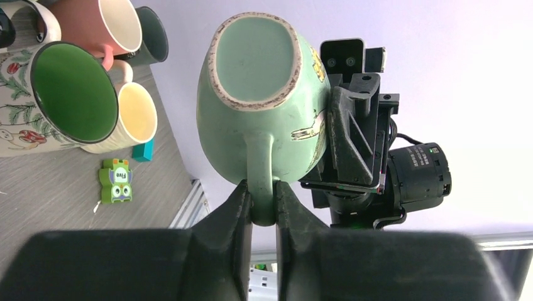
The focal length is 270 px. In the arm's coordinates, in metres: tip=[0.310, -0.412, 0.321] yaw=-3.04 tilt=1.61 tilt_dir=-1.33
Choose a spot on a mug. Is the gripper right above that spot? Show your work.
Mug: at (263, 84)
Going straight down, the gripper lands at: (261, 184)
Gap right in the image: about -0.055 m
Gap up in the image: about 0.007 m
Image right, in the arm's axes = (cos(yaw), sin(yaw)) = (cos(-3.04), sin(-3.04)) = (-0.995, -0.101)
Image up, in the arm's axes = (-sin(yaw), cos(yaw)) = (0.101, -0.995)
Move = gap right * image right + gap up * image up = -0.055 * (-0.995, -0.101) + 0.007 * (0.101, -0.995) = (0.055, -0.001) m
Target = tip + move = (0.310, -0.412) + (0.055, -0.001) = (0.365, -0.413) m
Length of the move = sqrt(0.055^2 + (-0.001)^2) = 0.055 m
Lined up (within 0.02 m)? 0.055 >= 0.02, so no
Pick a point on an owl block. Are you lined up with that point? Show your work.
Owl block: at (115, 172)
Going straight down, the gripper lands at: (261, 184)
Gap right in the image: about 0.134 m, ignoring height (the point only appears left of the landing spot because of the viewpoint)
Gap up in the image: about 0.198 m
Image right, in the arm's axes = (cos(yaw), sin(yaw)) = (cos(-3.04), sin(-3.04)) = (-0.995, -0.101)
Image up, in the arm's axes = (-sin(yaw), cos(yaw)) = (0.101, -0.995)
Move = gap right * image right + gap up * image up = 0.134 * (-0.995, -0.101) + 0.198 * (0.101, -0.995) = (-0.113, -0.211) m
Target = tip + move = (0.310, -0.412) + (-0.113, -0.211) = (0.197, -0.623) m
Length of the move = sqrt((-0.113)^2 + (-0.211)^2) = 0.239 m
Lined up (within 0.02 m)? 0.239 >= 0.02, so no
